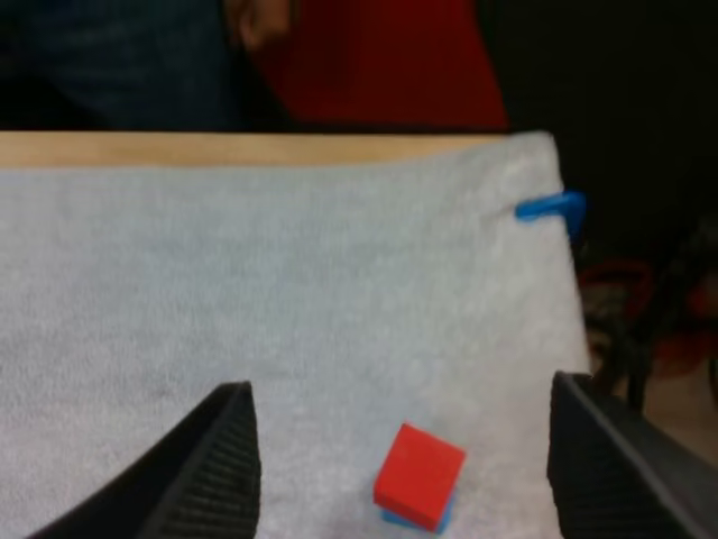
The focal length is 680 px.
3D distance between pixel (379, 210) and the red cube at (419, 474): 0.24 metres
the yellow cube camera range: no yellow cube visible
